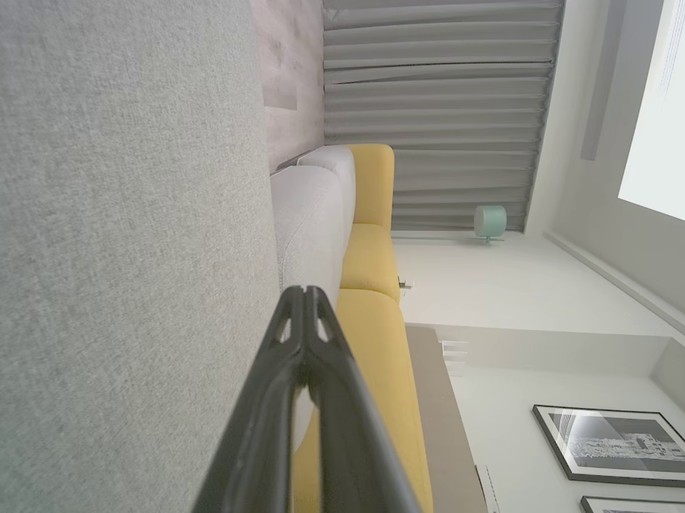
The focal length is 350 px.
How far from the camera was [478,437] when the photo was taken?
164.3 centimetres

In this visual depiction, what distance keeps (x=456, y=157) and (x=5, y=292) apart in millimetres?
3804

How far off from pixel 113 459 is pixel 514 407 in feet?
6.808

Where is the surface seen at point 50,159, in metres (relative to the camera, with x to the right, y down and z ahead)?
(-0.099, -0.034, 0.108)

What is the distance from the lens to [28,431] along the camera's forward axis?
100mm

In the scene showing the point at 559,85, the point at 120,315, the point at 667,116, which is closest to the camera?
the point at 120,315

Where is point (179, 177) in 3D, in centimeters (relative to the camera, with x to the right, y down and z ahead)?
(-9.0, -4.4, 18.5)

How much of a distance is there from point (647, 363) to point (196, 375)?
2.644 m

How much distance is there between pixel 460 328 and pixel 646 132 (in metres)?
1.964

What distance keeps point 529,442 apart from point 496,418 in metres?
0.169

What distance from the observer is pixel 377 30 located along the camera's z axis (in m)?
3.203

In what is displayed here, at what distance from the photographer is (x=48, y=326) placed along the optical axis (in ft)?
0.350

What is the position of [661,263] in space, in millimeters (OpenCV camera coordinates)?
(2047, 50, 2397)

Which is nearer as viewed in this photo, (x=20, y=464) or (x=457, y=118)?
(x=20, y=464)

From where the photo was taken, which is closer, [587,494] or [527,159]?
[587,494]

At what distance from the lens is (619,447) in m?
1.618

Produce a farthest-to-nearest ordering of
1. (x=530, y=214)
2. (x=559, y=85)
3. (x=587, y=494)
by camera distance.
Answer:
(x=530, y=214)
(x=559, y=85)
(x=587, y=494)

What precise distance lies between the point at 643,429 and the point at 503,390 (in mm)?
619

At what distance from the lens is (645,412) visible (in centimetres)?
183.3

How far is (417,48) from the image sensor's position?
3.244m

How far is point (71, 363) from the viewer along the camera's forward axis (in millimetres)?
116

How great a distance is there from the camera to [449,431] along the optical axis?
1.330m

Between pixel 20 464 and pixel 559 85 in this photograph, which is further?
pixel 559 85
